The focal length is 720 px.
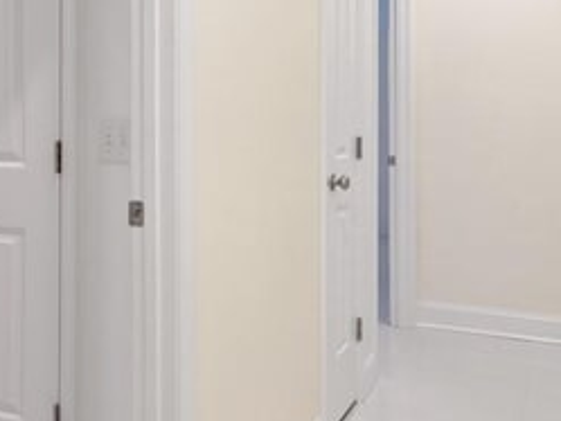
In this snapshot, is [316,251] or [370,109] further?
[370,109]

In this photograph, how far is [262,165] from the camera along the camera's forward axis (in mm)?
2018

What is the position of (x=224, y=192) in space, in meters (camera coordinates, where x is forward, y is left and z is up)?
(1.79, 0.14, 0.05)

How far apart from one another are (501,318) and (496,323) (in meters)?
0.04

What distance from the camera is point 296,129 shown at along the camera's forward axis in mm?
2268

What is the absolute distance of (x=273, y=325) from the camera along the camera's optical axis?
2.16 meters

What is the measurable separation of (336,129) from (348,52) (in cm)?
36

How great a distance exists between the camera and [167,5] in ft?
4.90

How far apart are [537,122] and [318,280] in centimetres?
199

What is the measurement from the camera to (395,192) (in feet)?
13.8

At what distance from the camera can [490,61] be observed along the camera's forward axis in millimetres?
3990

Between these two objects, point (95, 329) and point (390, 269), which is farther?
point (390, 269)

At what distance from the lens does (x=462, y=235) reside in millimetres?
4169

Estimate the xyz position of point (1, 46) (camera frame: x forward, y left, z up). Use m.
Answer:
(2.00, 0.81, 0.48)

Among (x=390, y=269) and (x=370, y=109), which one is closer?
(x=370, y=109)

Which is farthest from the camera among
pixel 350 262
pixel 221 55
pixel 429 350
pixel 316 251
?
pixel 429 350

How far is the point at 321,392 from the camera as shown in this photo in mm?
2585

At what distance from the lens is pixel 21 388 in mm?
2098

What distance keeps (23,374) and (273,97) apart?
1069mm

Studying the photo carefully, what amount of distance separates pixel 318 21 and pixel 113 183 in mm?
980

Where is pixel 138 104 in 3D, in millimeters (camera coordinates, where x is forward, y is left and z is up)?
(1537, 310, 231)

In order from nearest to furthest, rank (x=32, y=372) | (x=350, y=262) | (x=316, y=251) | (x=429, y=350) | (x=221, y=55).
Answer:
(x=221, y=55) → (x=32, y=372) → (x=316, y=251) → (x=350, y=262) → (x=429, y=350)

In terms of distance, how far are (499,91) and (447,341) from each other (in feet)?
4.45
